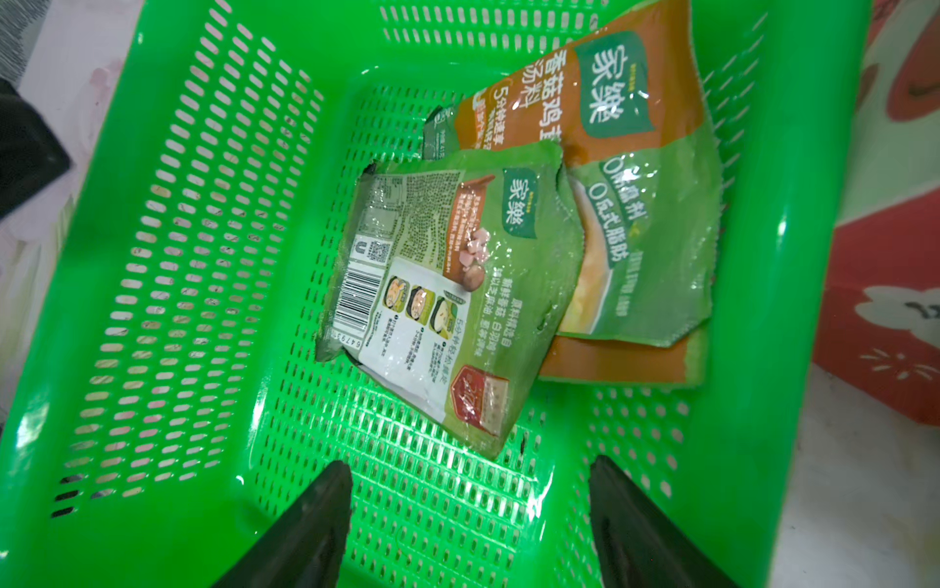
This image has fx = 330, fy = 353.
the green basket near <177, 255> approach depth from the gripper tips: 3.8 inches
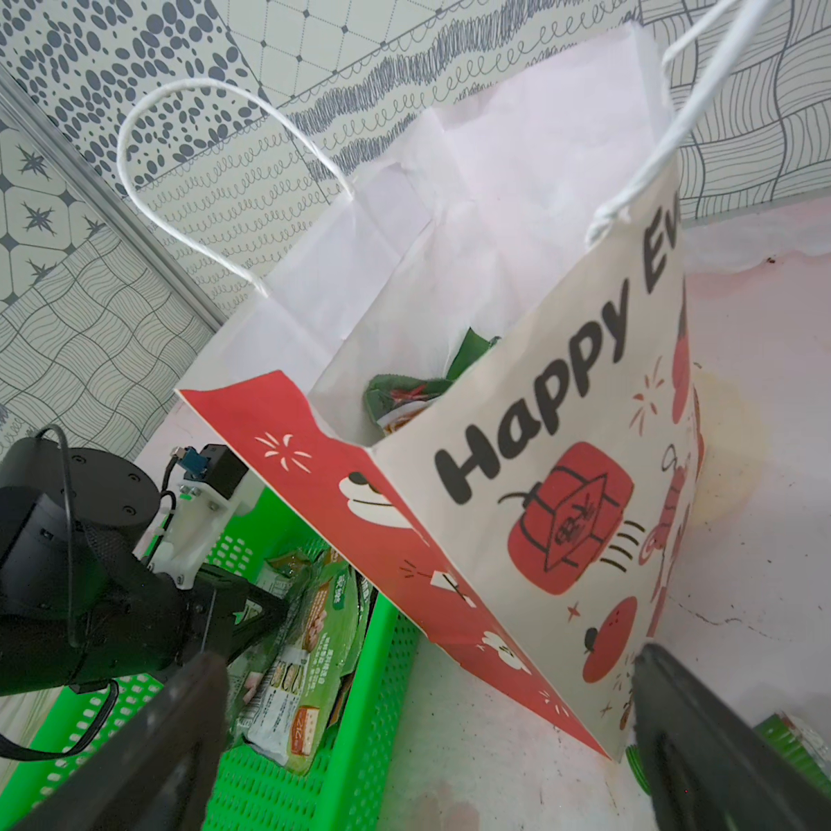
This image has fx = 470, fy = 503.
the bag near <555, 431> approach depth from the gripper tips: 1.7 inches
